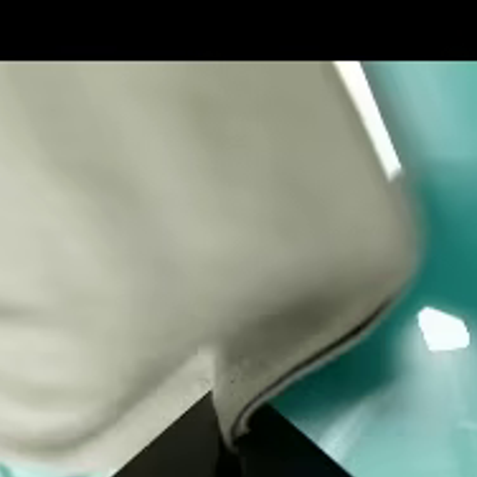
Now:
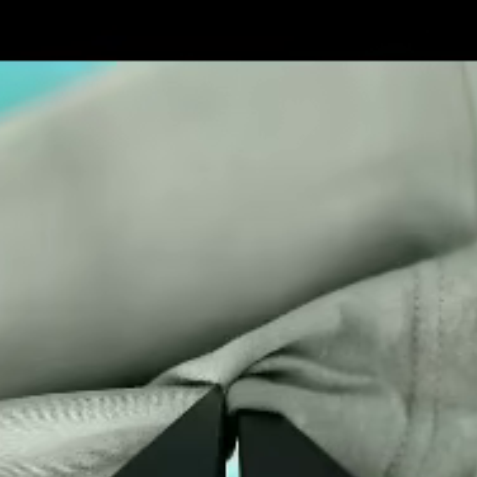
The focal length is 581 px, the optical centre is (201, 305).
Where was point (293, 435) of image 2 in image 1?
on the gripper
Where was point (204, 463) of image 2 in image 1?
on the gripper
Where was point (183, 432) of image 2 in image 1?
on the gripper
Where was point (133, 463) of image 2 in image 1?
on the gripper
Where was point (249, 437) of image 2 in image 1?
on the gripper
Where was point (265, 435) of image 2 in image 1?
on the gripper
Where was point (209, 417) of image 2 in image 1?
on the gripper
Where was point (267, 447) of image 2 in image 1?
on the gripper
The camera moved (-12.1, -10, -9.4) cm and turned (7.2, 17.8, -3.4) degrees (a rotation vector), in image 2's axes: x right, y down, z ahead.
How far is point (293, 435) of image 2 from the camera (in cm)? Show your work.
Match in image 1: it moves with the camera, so can't triangulate
Depth by eye ≈ 12.7 cm
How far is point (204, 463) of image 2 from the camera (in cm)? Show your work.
Match in image 1: it moves with the camera, so can't triangulate
Depth by eye ≈ 12.1 cm
